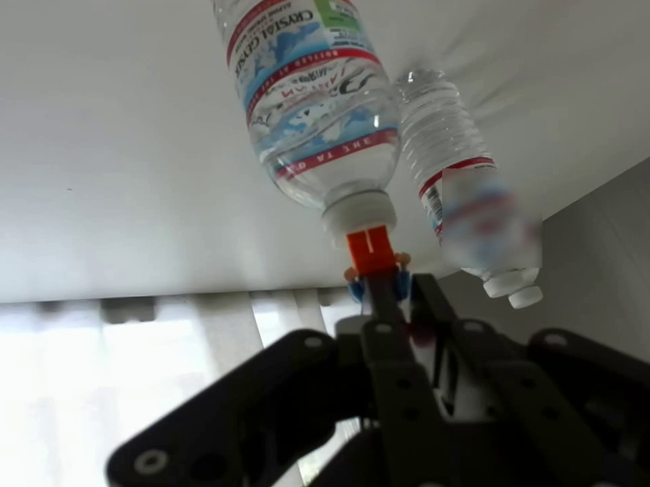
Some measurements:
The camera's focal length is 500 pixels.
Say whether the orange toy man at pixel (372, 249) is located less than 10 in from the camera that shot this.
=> yep
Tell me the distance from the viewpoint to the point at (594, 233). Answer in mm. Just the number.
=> 1044
